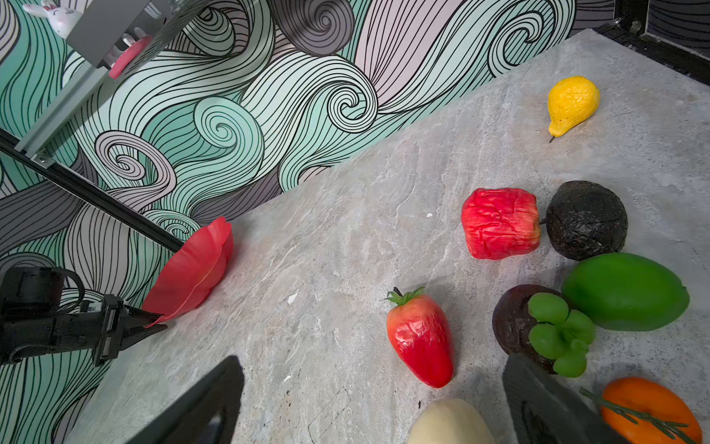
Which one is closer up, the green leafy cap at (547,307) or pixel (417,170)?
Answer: Going with the green leafy cap at (547,307).
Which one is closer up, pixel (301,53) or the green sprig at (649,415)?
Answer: Going with the green sprig at (649,415).
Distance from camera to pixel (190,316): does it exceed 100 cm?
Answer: Nope.
